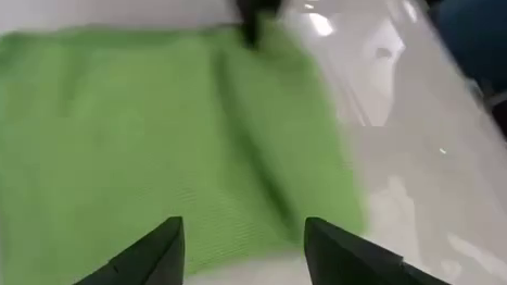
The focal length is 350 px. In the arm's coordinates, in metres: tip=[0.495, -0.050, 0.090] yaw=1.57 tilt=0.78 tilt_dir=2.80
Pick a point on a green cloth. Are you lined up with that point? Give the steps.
Green cloth: pixel (147, 125)
Going straight down, the gripper lands at: (185, 270)
Error right in the picture ≈ -0.027 m
Error up in the picture ≈ 0.079 m
Picture right, in the arm's axes = (cos(yaw), sin(yaw)) = (cos(1.57), sin(1.57)) = (0.001, 1.000)
Picture up, in the arm's axes = (-sin(yaw), cos(yaw)) = (-1.000, 0.001)
Move = error right × picture right + error up × picture up = -0.027 × (0.001, 1.000) + 0.079 × (-1.000, 0.001) = (-0.079, -0.027) m
Target = tip + move = (0.495, -0.050) + (-0.079, -0.027) = (0.416, -0.077) m
Length of the move = √((-0.079)² + (-0.027)²) = 0.083 m
Lined up (within 0.02 m)? 0.083 ≥ 0.02, so no
